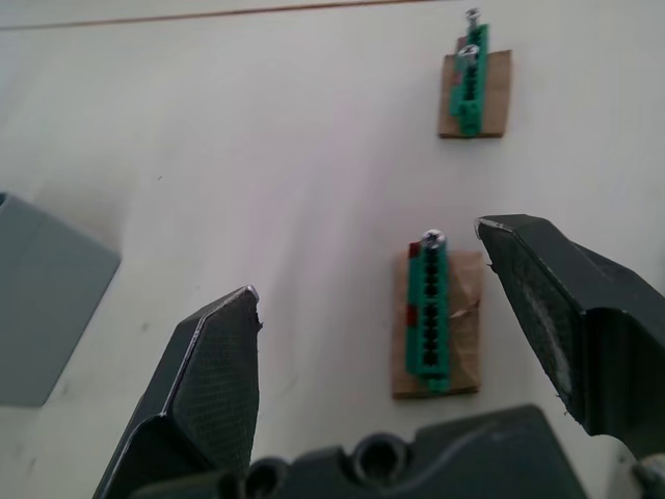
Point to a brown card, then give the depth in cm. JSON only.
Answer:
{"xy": [466, 338], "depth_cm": 12.0}

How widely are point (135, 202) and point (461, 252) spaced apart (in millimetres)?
150

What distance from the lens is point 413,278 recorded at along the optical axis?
0.13 metres

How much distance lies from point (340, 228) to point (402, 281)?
0.03 meters

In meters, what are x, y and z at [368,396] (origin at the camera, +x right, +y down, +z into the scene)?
(0.010, 0.043, 0.118)

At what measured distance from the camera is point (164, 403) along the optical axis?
0.06 meters

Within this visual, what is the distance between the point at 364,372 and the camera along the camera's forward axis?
0.397ft

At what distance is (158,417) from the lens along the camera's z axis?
0.06 m

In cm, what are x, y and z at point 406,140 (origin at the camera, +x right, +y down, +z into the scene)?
(2.8, -4.1, 16.0)

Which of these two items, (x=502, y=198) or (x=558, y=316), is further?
(x=502, y=198)

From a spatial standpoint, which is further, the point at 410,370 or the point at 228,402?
the point at 410,370

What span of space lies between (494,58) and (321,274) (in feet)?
0.38

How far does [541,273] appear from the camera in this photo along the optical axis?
71 mm

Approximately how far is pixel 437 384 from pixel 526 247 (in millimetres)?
54

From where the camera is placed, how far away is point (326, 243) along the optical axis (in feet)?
0.48

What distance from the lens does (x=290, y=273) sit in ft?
0.48

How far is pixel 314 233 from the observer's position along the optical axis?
149mm

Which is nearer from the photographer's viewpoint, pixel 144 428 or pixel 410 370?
pixel 144 428
